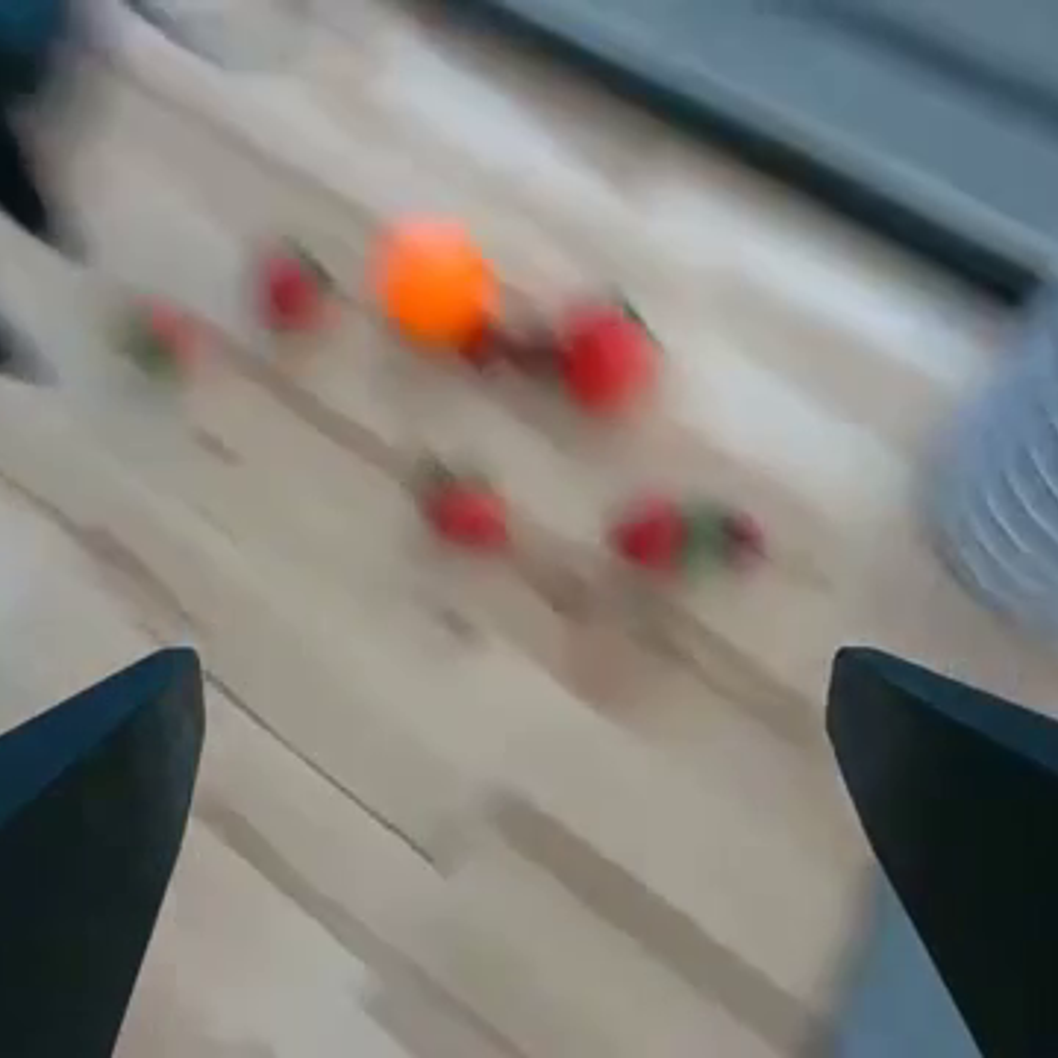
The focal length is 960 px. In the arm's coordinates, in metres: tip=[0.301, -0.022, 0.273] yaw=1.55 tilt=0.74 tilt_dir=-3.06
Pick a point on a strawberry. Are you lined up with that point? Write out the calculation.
Strawberry: at (298, 283)
Where the gripper would land if lowered straight down: (544, 837)
Error right in the image ≈ -0.109 m
Error up in the image ≈ 0.248 m
Image right, in the arm's axes = (cos(yaw), sin(yaw)) = (cos(1.55), sin(1.55)) = (0.021, 1.000)
Image up, in the arm's axes = (-sin(yaw), cos(yaw)) = (-1.000, 0.021)
Move = error right * image right + error up * image up = -0.109 * (0.021, 1.000) + 0.248 * (-1.000, 0.021) = (-0.250, -0.104) m
Goal = tip + move = (0.301, -0.022) + (-0.250, -0.104) = (0.051, -0.126) m
Distance to move = sqrt((-0.250)^2 + (-0.104)^2) = 0.271 m
Lined up (within 0.02 m)? 0.271 >= 0.02, so no
